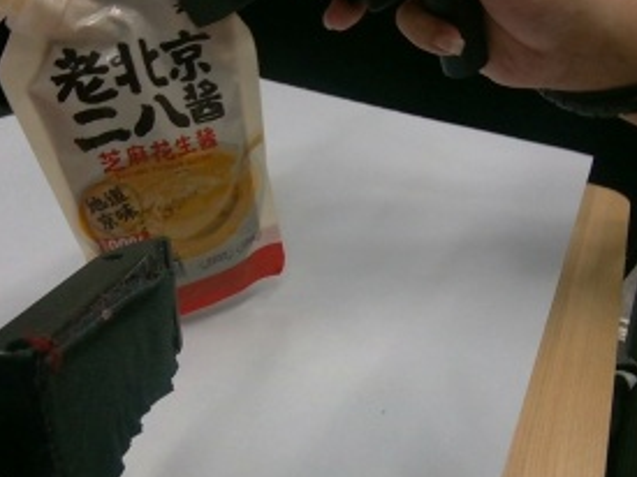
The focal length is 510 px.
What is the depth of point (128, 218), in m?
0.213
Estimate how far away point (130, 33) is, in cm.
18.1
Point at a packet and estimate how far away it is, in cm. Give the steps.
Pixel: (133, 84)
Edges: (37, 157), (247, 28)
Span in pixels = √((247 − 37)² + (157 − 28)²) = 246 px
Actual span ≈ 9.4 cm
Depth = focal length × actual span ÷ span in pixels = 510 × 9.4 ÷ 246 = 19.5 cm
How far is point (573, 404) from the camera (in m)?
0.267
